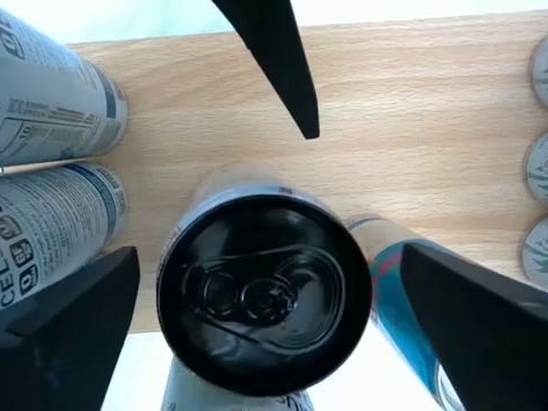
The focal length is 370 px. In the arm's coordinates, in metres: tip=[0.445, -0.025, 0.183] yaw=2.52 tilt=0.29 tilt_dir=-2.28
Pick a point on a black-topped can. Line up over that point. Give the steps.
Black-topped can: at (260, 284)
Where the gripper would land: (268, 269)
Offset right in the image ~ -0.004 m
Offset up in the image ~ 0.000 m
Image right, in the arm's axes = (cos(yaw), sin(yaw)) = (cos(2.52), sin(2.52)) = (-0.813, 0.582)
Image up, in the arm's axes = (-sin(yaw), cos(yaw)) = (-0.582, -0.813)
Move = offset right * image right + offset up * image up = -0.004 * (-0.813, 0.582) + 0.000 * (-0.582, -0.813) = (0.003, -0.002) m
New position = tip + move = (0.445, -0.025) + (0.003, -0.002) = (0.448, -0.027) m
Length of the move = sqrt(0.003**2 + (-0.002)**2) = 0.004 m
Lined up to begin with (within 0.02 m)? 0.004 < 0.02, so yes
